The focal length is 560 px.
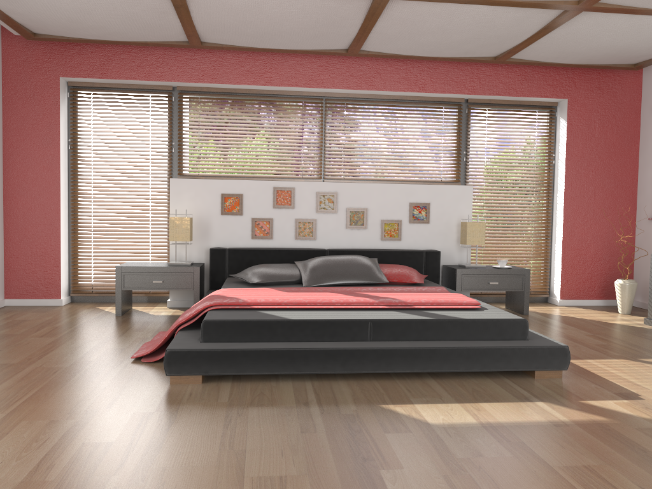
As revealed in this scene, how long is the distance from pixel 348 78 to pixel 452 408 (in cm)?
370

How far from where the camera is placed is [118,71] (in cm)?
521

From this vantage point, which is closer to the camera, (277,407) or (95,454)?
(95,454)

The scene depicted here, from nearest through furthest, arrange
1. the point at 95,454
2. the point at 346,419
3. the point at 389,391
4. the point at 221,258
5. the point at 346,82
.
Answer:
the point at 95,454 → the point at 346,419 → the point at 389,391 → the point at 221,258 → the point at 346,82

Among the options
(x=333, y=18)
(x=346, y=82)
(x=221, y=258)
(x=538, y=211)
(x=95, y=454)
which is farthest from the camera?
(x=538, y=211)

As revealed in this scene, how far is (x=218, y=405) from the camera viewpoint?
102 inches

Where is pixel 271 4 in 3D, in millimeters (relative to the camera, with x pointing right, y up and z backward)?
(-381, 1676, -3947)

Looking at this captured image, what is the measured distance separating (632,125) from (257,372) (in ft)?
16.1

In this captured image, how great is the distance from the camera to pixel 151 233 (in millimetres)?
5505

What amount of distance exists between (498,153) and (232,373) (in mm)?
4089

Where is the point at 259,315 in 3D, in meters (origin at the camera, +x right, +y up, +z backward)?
(-0.38, -0.40, -3.20)

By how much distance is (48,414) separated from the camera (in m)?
2.45

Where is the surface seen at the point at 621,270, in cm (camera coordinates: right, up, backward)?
(307, -27, -586)

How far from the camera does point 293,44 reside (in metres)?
4.87

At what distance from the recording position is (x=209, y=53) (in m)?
5.29

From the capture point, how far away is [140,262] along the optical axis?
5156 millimetres

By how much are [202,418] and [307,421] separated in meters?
0.45

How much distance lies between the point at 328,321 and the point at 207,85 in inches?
125

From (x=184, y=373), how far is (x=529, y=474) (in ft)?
5.61

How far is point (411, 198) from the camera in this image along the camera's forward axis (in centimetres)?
547

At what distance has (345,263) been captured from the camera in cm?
469

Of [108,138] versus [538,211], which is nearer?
[108,138]
